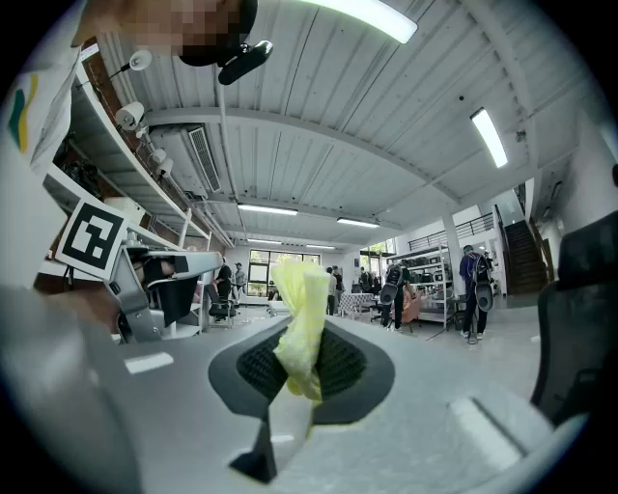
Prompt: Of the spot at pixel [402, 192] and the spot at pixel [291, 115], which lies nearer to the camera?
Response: the spot at pixel [291, 115]

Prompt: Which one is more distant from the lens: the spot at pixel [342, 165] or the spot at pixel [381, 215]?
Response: the spot at pixel [381, 215]

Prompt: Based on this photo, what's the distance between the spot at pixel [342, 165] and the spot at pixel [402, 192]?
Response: approx. 4.7 ft

